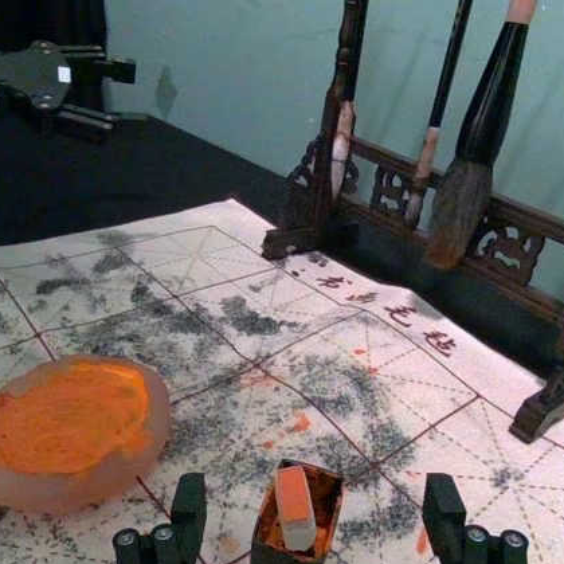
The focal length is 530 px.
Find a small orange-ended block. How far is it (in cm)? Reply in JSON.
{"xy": [289, 480], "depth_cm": 16.8}
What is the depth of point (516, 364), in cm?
35.4
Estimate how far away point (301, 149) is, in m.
0.620
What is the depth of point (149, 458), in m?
0.239
